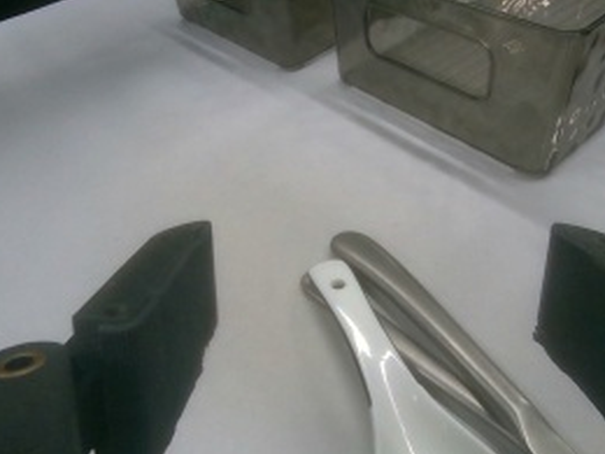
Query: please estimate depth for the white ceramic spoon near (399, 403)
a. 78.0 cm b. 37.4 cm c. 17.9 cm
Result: c
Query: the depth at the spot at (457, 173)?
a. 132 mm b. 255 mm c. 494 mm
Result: b
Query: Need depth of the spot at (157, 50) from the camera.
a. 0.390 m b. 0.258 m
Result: a
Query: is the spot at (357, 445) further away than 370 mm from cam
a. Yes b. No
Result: b
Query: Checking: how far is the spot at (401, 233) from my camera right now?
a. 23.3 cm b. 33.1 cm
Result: a
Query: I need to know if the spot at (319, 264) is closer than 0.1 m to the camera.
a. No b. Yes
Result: a
